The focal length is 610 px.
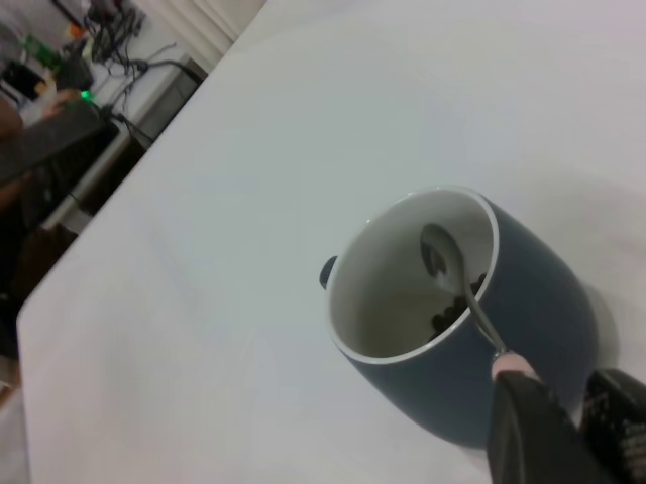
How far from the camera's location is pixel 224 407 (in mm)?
405

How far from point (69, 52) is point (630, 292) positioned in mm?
2022

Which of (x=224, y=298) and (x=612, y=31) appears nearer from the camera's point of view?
(x=612, y=31)

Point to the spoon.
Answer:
(444,253)

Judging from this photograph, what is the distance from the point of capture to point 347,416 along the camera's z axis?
332 mm

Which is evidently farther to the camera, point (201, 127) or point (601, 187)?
point (201, 127)

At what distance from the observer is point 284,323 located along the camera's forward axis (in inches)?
16.20

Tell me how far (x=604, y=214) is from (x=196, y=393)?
28.9 cm

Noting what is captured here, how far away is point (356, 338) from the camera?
0.243m

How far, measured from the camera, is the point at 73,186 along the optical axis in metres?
1.176

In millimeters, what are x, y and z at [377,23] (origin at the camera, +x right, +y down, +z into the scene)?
(52, -198, 546)

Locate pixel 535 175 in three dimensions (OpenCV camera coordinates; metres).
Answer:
(0.117, -0.039, 0.333)

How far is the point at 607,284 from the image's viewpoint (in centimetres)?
27.3

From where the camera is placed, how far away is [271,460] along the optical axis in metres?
0.353

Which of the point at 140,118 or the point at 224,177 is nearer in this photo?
the point at 224,177

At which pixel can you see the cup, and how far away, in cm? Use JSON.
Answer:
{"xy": [525, 334], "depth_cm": 21.6}

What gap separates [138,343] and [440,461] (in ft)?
1.066

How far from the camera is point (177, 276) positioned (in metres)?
0.549

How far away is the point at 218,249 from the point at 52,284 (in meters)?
0.333
